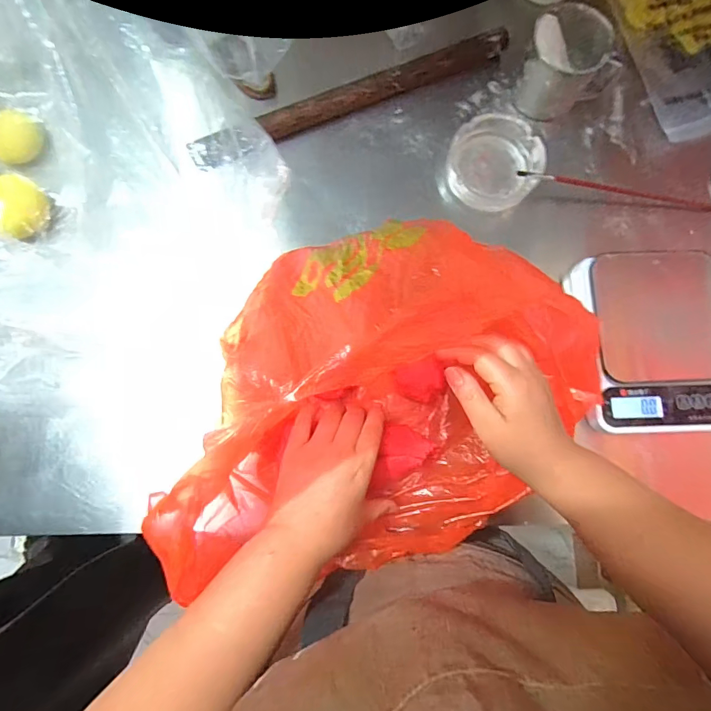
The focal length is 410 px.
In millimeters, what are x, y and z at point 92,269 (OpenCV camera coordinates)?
(-292, -95, 457)

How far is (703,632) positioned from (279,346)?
322 mm

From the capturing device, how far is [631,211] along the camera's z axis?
48.3 cm

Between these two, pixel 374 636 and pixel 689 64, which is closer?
pixel 374 636

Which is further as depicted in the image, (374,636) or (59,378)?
(59,378)

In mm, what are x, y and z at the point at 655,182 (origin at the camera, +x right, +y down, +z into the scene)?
(359, -207, 493)

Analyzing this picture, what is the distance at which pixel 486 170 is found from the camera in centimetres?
48.5

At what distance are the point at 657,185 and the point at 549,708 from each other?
1.834 feet

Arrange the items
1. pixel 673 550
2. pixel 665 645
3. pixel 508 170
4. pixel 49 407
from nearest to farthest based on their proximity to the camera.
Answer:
pixel 665 645 < pixel 673 550 < pixel 49 407 < pixel 508 170

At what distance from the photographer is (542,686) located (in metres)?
0.16

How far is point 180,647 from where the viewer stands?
25.7 cm

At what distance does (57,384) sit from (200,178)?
0.912ft

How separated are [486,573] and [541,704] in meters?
0.20

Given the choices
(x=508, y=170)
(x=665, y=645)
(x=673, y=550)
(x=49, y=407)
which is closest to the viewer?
(x=665, y=645)

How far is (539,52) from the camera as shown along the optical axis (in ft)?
1.42

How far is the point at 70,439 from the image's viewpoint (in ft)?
1.44

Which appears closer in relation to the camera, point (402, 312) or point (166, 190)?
point (402, 312)

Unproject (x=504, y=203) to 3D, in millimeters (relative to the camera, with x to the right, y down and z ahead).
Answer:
(171, -175, 473)

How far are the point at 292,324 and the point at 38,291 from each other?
12.29 inches

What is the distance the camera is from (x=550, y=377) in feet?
1.15

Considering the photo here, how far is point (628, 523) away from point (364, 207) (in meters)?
0.40

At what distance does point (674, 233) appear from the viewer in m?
0.48

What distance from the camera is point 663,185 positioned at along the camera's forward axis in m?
0.49
